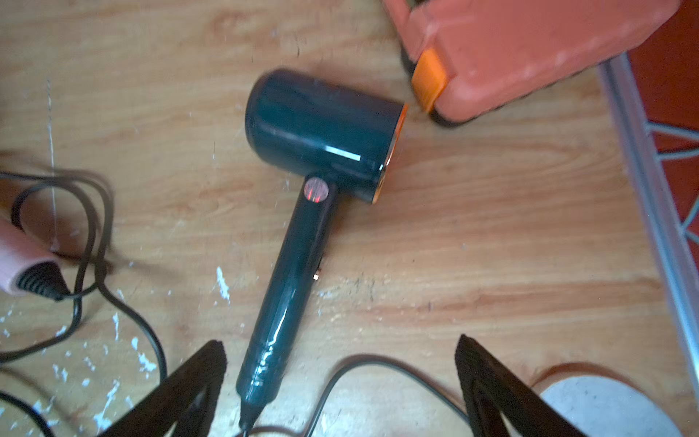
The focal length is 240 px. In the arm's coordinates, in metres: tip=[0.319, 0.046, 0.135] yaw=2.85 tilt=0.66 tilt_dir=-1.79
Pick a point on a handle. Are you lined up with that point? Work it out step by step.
Handle: at (285, 301)
Going straight down, the gripper lands at: (351, 304)
Offset right in the image ≈ -0.047 m
Offset up in the image ≈ 0.007 m
Image right, in the arm's axes = (cos(yaw), sin(yaw)) = (cos(2.85), sin(2.85)) = (-0.958, 0.287)
Image up, in the arm's axes = (-sin(yaw), cos(yaw)) = (-0.287, -0.958)
Move = offset right × image right + offset up × image up = -0.047 × (-0.958, 0.287) + 0.007 × (-0.287, -0.958) = (0.043, -0.020) m
Target = tip + move = (0.319, 0.046) + (0.043, -0.020) = (0.362, 0.026) m
Length of the move = √(0.043² + (-0.020)²) = 0.047 m
Lined up (within 0.02 m)? 0.047 ≥ 0.02, so no
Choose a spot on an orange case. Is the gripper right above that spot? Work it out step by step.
Orange case: at (489, 50)
Going straight down, the gripper lands at: (351, 304)
Offset right in the image ≈ 0.108 m
Offset up in the image ≈ 0.181 m
Image right, in the arm's axes = (cos(yaw), sin(yaw)) = (cos(2.85), sin(2.85)) = (-0.958, 0.287)
Image up, in the arm's axes = (-sin(yaw), cos(yaw)) = (-0.287, -0.958)
Move = offset right × image right + offset up × image up = 0.108 × (-0.958, 0.287) + 0.181 × (-0.287, -0.958) = (-0.155, -0.142) m
Target = tip + move = (0.319, 0.046) + (-0.155, -0.142) = (0.164, -0.096) m
Length of the move = √((-0.155)² + (-0.142)²) = 0.210 m
Lined up (within 0.02 m)? 0.210 ≥ 0.02, so no
